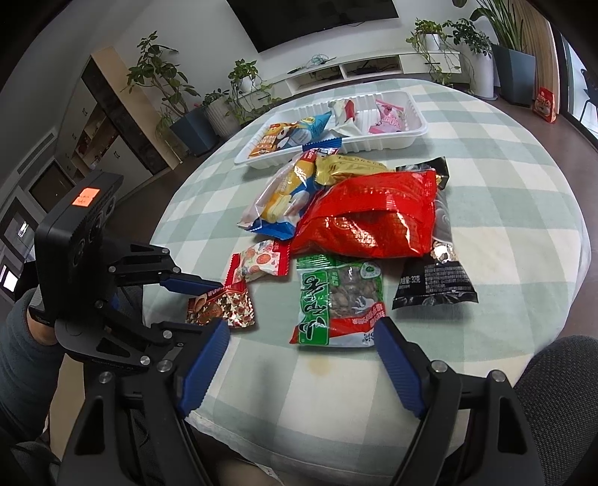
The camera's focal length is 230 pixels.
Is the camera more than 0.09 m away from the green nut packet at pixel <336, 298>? Yep
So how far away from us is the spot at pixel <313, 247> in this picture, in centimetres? 17.7 cm
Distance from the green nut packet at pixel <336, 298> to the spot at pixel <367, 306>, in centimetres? 2.1 cm
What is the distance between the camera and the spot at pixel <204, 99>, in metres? 1.707 m
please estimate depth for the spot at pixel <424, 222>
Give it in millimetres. 126 mm
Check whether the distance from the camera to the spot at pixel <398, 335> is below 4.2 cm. Nope
